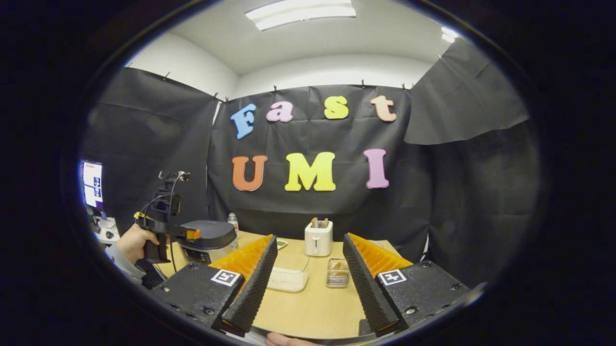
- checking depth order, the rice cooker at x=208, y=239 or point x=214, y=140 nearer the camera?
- That's the rice cooker at x=208, y=239.
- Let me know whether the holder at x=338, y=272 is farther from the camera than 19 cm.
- Yes.
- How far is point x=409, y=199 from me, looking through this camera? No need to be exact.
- About 89 cm from the camera.
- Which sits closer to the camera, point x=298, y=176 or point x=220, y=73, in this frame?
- Point x=298, y=176, it seems.
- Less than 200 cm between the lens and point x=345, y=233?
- Yes.
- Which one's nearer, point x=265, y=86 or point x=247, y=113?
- I'd say point x=247, y=113.
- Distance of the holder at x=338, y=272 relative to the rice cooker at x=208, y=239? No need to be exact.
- I get 41 cm.
